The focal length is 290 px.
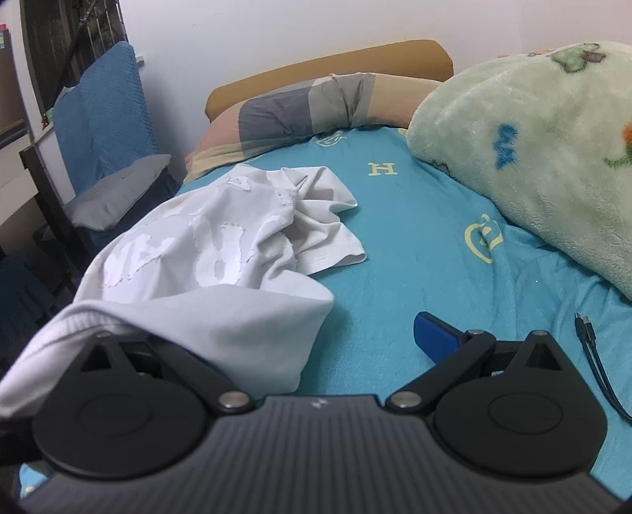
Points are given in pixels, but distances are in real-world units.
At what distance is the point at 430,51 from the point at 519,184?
790 mm

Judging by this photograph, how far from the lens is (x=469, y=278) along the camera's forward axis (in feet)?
0.742

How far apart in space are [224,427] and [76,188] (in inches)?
65.27

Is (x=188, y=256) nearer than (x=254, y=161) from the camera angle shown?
Yes

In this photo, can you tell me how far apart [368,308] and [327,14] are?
1014 mm

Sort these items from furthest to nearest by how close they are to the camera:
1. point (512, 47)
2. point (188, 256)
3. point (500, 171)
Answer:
1. point (512, 47)
2. point (500, 171)
3. point (188, 256)

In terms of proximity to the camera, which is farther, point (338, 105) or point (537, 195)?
point (338, 105)

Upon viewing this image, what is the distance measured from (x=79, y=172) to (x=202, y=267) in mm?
1430

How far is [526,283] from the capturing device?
21.2 cm

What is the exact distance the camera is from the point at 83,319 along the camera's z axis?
8.2 cm

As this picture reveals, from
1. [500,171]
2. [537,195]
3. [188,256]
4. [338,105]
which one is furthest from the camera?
[338,105]

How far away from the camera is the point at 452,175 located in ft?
1.140

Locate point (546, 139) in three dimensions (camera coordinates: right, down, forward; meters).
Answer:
(0.215, -0.102, 0.207)

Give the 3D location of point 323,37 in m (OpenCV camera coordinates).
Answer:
(0.008, -0.720, 0.835)

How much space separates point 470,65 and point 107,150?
1.432m

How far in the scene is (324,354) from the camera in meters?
0.194

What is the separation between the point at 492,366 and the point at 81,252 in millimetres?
901

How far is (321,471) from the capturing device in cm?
3.8

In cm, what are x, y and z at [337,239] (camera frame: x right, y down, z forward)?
(1.5, -0.6, 27.7)

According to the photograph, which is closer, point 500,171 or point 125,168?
point 500,171

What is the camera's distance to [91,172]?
1.018 meters

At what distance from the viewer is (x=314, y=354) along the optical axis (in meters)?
0.195

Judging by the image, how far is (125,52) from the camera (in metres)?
0.684
